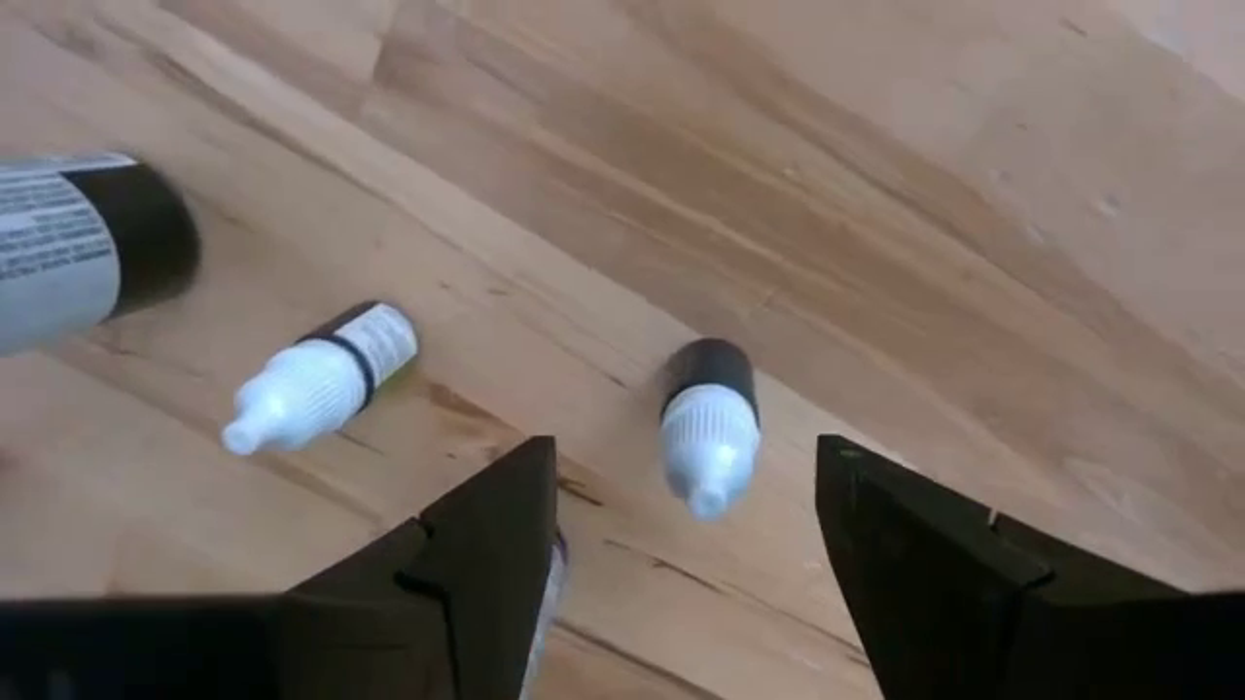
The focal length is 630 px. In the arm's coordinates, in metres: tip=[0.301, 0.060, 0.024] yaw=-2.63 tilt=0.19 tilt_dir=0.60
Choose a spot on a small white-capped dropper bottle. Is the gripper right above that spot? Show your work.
Small white-capped dropper bottle: pixel (703, 422)
Going straight down, the gripper lands at: (693, 458)
Gap right in the picture ≈ 0.002 m
Gap up in the picture ≈ 0.007 m
Picture right, in the arm's axes = (cos(yaw), sin(yaw)) = (cos(-2.63), sin(-2.63)) = (-0.872, -0.490)
Picture up, in the arm's axes = (-sin(yaw), cos(yaw)) = (0.490, -0.872)
Move = gap right × picture right + gap up × picture up = 0.002 × (-0.872, -0.490) + 0.007 × (0.490, -0.872) = (0.002, -0.007) m
New position = tip + move = (0.301, 0.060) + (0.002, -0.007) = (0.303, 0.053) m
Distance to move = √(0.002² + (-0.007)²) = 0.007 m
Lined up (within 0.02 m)? 0.007 < 0.02, so yes
